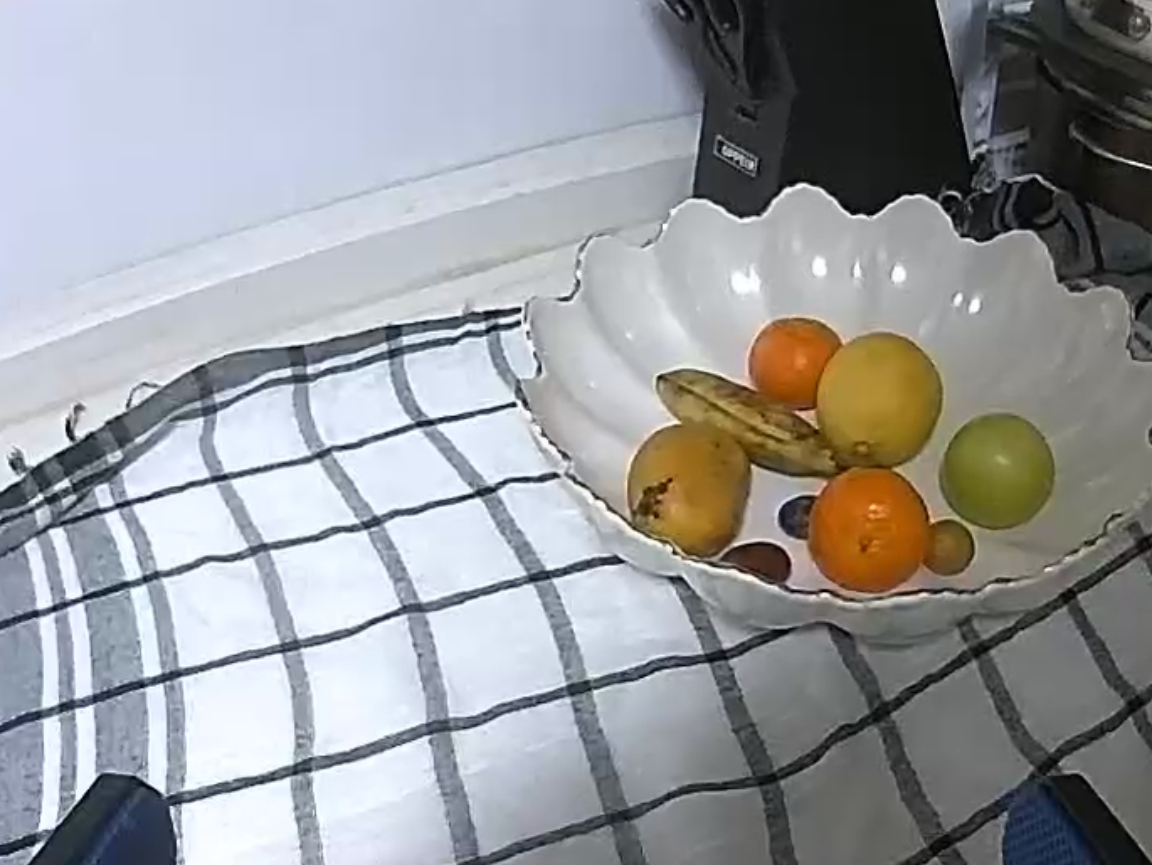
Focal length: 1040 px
Question: To slide the yellow lemon toward the mango, which way should I push it, left or right, from the camera's view?
Answer: left

Question: Someone faces the lens and wants the mango. Starting from the yellow lemon, which way should they reach, their left or right?
Answer: right

Question: Calling sorted(objects, key=lambda o: o.y) on pixel coordinates with y pointing down, which is first, the yellow lemon or the black knife block at [829, 41]?
Answer: the black knife block

Question: Taking x to grow rightward, would the offset dx = x_centre - x_object for the green fruit at [998, 470] be positive or negative?
Answer: negative

Question: Pick the item nearer the photo's right edge: the banana or the green fruit at [998, 470]?
Answer: the green fruit

